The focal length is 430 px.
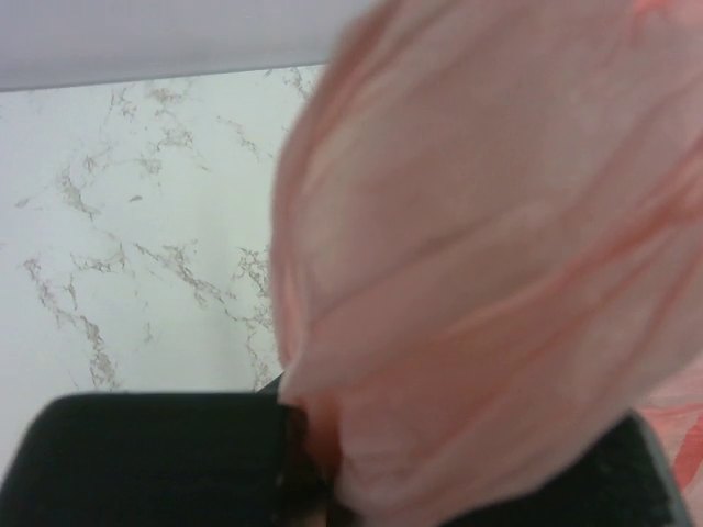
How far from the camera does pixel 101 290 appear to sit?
399 mm

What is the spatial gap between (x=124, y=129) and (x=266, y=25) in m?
0.203

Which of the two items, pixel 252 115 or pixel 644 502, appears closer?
pixel 644 502

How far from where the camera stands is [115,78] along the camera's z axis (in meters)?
0.516

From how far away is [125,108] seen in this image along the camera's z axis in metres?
0.494

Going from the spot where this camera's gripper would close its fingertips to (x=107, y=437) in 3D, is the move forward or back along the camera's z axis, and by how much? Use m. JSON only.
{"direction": "back", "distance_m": 0.117}

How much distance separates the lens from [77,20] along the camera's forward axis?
0.456 m

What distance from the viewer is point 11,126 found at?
0.471 m

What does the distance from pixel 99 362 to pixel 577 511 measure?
1.389 ft

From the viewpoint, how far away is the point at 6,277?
1.304 feet

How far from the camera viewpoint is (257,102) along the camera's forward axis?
0.513 metres

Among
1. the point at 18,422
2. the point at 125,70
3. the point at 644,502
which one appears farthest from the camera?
the point at 125,70

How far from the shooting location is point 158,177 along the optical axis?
1.501ft

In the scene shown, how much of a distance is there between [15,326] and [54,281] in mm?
49

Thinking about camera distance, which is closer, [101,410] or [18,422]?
[101,410]

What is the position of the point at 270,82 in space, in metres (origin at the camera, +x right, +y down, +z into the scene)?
(-0.107, -0.225, 0.528)

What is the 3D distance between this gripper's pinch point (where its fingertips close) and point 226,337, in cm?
27.1

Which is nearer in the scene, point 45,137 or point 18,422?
point 18,422

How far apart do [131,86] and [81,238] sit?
0.684 feet

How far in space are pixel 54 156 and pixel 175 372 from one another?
28.3 cm

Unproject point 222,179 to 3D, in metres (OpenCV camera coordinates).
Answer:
(-0.146, -0.092, 0.462)

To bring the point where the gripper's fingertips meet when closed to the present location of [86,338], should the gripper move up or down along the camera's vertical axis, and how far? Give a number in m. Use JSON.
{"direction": "down", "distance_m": 0.047}

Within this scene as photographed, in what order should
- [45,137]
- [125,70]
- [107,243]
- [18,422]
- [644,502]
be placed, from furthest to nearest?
1. [125,70]
2. [45,137]
3. [107,243]
4. [18,422]
5. [644,502]

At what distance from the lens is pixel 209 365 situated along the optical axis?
0.378 metres

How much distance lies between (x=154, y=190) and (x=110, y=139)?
0.089 meters

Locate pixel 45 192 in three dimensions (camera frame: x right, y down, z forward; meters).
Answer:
(-0.322, -0.075, 0.439)

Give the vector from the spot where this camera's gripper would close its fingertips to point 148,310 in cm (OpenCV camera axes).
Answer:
(-19.1, 2.3, 24.5)
